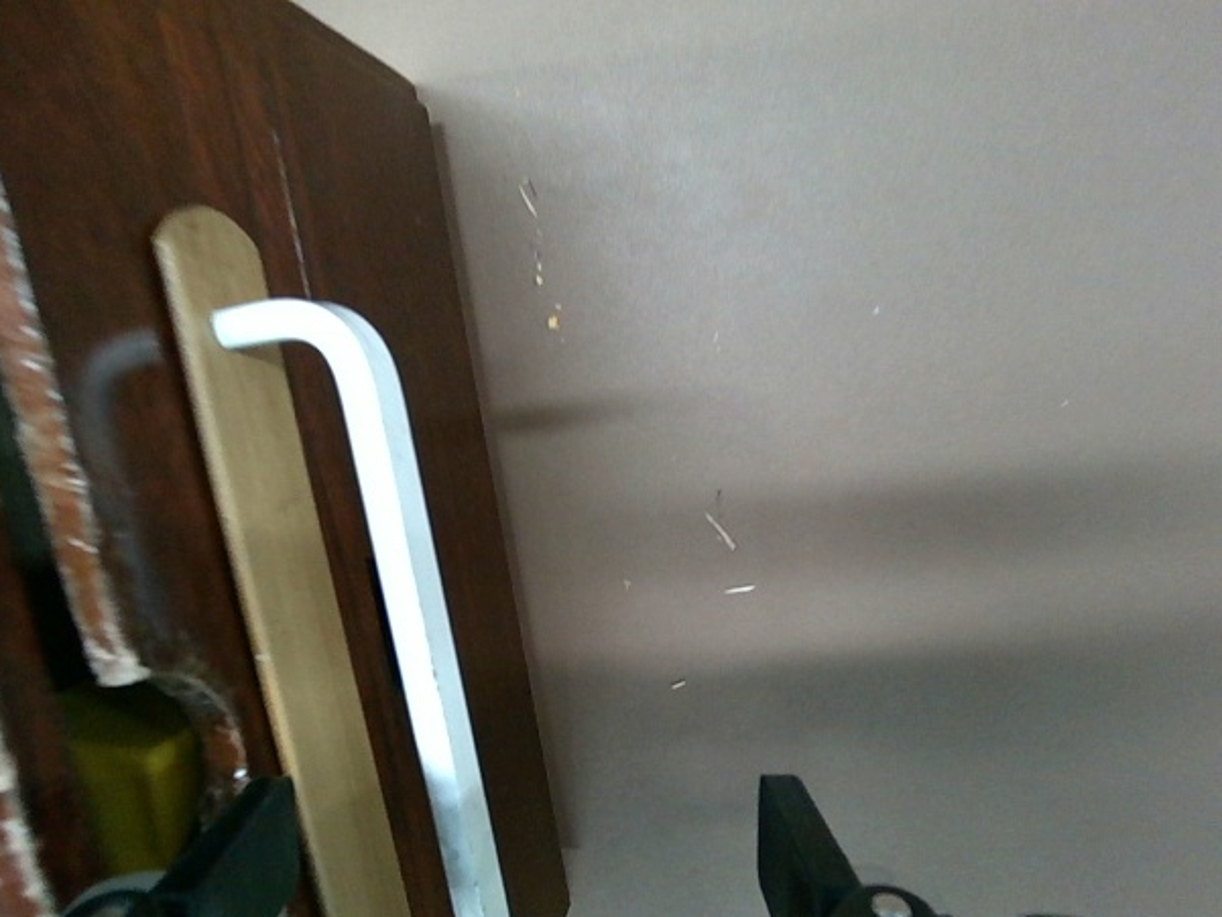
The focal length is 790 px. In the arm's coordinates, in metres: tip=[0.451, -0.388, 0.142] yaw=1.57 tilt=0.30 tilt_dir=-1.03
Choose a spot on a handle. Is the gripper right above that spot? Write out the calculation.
Handle: pixel (360, 364)
Where the gripper would land: (650, 564)
Error right in the image ≈ -0.031 m
Error up in the image ≈ 0.088 m
Image right, in the arm's axes = (cos(yaw), sin(yaw)) = (cos(1.57), sin(1.57)) = (0.001, 1.000)
Image up, in the arm's axes = (-sin(yaw), cos(yaw)) = (-1.000, 0.001)
Move = error right × image right + error up × image up = -0.031 × (0.001, 1.000) + 0.088 × (-1.000, 0.001) = (-0.088, -0.031) m
New position = tip + move = (0.451, -0.388) + (-0.088, -0.031) = (0.363, -0.419) m
Length of the move = √((-0.088)² + (-0.031)²) = 0.093 m
Lined up (within 0.02 m)? 0.093 ≥ 0.02, so no
